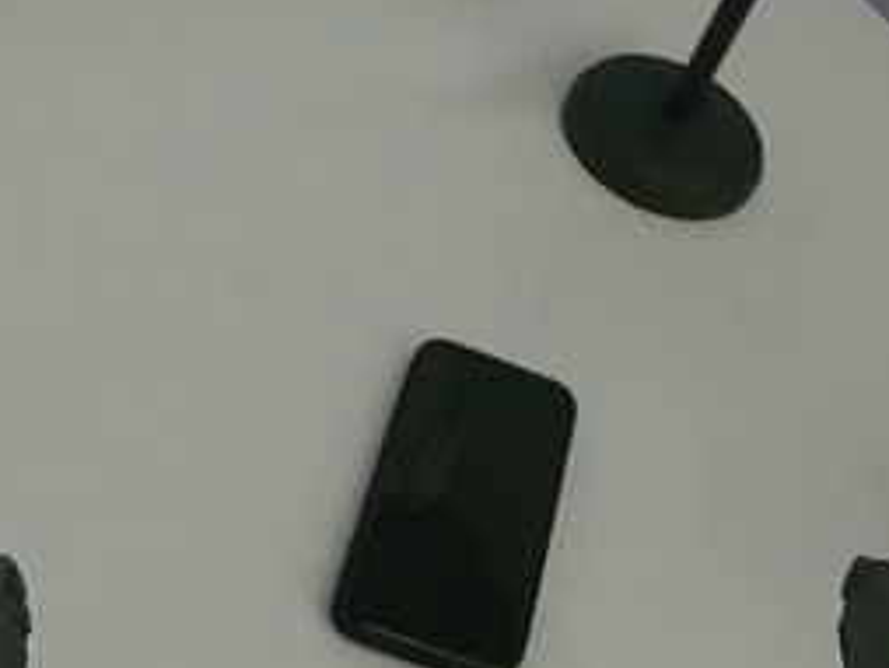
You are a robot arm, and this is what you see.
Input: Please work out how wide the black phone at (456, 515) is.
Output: 2.8 inches.
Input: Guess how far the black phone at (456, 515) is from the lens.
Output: 21.3 inches.
